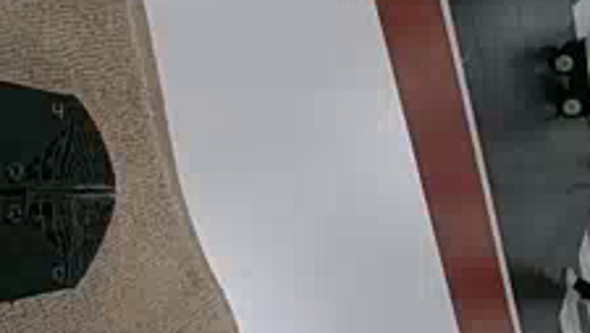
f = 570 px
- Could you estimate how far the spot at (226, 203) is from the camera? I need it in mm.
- 307 millimetres
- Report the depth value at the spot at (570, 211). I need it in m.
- 4.91 metres
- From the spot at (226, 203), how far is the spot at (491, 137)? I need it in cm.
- 323 centimetres
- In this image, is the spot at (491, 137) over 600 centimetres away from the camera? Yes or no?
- no
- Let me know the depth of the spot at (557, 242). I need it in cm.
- 438 centimetres
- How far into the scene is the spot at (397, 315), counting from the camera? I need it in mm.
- 438 millimetres
